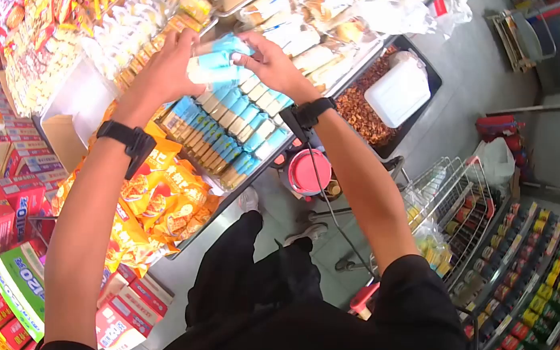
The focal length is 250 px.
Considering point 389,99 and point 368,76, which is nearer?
point 389,99

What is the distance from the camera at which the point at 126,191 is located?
352mm

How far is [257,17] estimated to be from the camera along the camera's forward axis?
477 mm

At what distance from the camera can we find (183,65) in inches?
11.74

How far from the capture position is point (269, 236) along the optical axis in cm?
148.4

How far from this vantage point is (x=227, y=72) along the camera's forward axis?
13.90 inches

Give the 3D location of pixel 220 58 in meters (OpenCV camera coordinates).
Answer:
(-0.088, -0.180, 0.343)

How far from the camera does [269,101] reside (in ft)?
1.820

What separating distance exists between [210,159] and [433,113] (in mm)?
1865

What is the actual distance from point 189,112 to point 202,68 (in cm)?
19.2

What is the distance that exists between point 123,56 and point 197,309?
59.8cm

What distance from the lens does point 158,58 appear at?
0.275 meters

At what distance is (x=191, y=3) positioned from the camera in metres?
0.404

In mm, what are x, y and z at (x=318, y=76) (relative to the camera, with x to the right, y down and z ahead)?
(97, -240, 567)

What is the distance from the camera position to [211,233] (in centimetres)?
142.6

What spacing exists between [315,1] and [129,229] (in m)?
0.650

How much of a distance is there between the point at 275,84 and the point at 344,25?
324 mm

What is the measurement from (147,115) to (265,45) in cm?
21.3

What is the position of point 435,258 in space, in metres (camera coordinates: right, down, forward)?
(0.622, 0.323, 0.792)

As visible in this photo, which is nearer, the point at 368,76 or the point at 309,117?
the point at 309,117

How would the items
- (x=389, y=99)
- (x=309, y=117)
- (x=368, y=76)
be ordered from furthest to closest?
(x=368, y=76) → (x=389, y=99) → (x=309, y=117)

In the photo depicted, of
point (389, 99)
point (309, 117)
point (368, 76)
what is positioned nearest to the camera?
point (309, 117)
